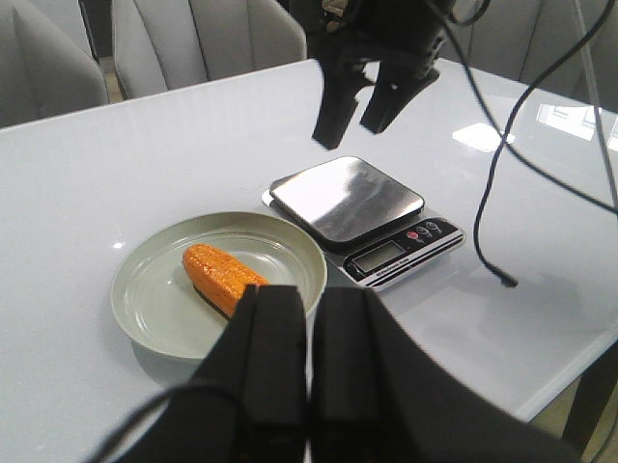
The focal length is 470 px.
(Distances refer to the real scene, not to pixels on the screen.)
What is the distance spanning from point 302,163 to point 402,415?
2.038ft

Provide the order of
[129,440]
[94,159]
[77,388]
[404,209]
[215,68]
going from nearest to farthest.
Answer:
[129,440] < [77,388] < [404,209] < [94,159] < [215,68]

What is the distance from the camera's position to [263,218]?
0.520m

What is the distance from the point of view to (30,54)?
38.27 inches

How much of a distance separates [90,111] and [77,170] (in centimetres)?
21.1

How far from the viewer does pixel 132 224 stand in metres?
0.563

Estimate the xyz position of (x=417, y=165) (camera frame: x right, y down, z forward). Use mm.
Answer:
(153, -63, 672)

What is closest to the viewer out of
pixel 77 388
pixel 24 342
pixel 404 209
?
pixel 77 388

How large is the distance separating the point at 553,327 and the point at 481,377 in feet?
0.316

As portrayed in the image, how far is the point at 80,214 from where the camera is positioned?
579 millimetres

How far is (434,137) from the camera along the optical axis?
74.5 cm

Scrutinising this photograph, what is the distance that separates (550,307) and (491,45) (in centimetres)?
83.4

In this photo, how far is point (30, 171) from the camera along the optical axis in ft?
2.194

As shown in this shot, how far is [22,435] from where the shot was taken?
1.145 feet

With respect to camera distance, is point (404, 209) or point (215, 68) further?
point (215, 68)

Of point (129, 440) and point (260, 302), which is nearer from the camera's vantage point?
point (260, 302)

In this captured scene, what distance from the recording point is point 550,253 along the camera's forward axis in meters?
0.514

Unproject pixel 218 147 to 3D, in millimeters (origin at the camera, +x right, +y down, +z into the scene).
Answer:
(-139, -96, 723)

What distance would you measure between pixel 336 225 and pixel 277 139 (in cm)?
29.1

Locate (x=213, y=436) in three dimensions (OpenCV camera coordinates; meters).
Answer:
(-0.013, 0.030, 0.064)

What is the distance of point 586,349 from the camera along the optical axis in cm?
41.2

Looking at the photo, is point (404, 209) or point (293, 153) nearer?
point (404, 209)

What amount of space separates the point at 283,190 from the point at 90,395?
27.9 cm
